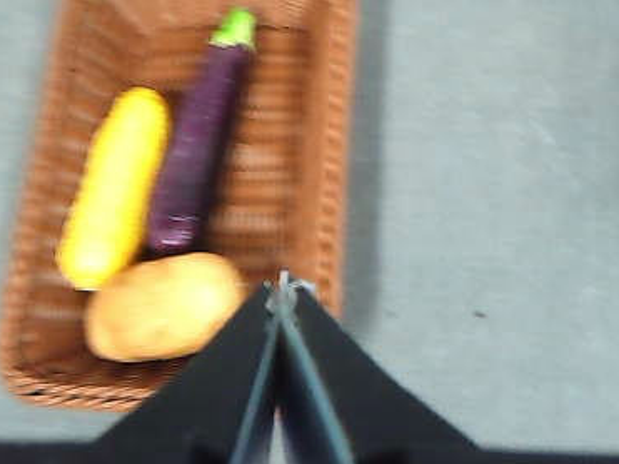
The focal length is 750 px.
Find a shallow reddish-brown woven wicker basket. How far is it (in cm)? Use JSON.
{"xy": [139, 9], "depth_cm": 53.2}
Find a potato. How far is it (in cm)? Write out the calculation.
Location: (159, 309)
Endpoints: (156, 261), (175, 356)
Size in the image = √((175 − 156)² + (356 − 261)²) = 97 px
Actual size ≈ 5.4 cm
Depth = focal length × actual size / size in the image = 750 × 5.4 / 97 = 41.8 cm
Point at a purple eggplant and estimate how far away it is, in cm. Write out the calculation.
Location: (184, 192)
Endpoints: (175, 125), (227, 139)
Size in the image = √((227 − 175)² + (139 − 125)²) = 54 px
Actual size ≈ 3.4 cm
Depth = focal length × actual size / size in the image = 750 × 3.4 / 54 = 47.2 cm
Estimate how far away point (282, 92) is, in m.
0.520
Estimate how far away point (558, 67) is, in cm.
50.6
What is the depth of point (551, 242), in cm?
47.0
